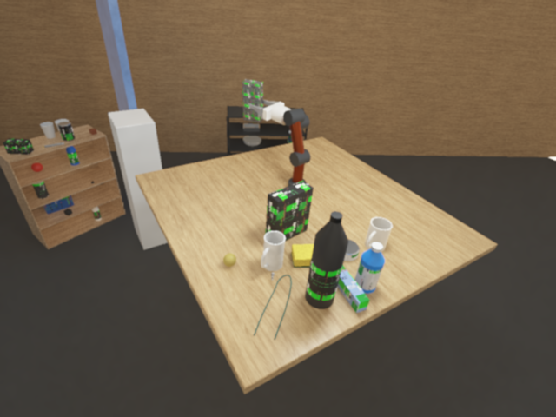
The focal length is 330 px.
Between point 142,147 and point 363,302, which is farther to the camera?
point 142,147

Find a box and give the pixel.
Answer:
(252,98)

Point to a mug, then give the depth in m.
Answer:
(377,233), 1.138 m

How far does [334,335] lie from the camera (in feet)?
2.94

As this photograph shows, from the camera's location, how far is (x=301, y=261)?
1.07 metres

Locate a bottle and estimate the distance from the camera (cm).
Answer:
(327,262), 85.5 cm

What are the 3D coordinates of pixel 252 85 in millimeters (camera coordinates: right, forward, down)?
(-115, 1488, -554)

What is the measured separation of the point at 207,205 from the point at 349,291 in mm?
674

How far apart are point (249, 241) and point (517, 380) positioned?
5.559 ft

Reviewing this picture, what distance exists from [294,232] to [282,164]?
1.853ft

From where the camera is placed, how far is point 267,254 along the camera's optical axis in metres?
1.04

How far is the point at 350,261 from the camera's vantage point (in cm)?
113.2

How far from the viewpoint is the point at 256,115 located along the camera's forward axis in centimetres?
157.9

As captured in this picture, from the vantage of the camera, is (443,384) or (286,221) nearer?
(286,221)

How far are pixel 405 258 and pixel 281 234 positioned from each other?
1.508 ft

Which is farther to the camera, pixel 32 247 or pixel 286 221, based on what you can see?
pixel 32 247

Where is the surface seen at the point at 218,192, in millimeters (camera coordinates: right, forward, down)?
(-257, 1429, -69)

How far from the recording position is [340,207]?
1.40 meters

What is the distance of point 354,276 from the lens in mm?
1077

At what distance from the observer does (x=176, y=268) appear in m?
2.25
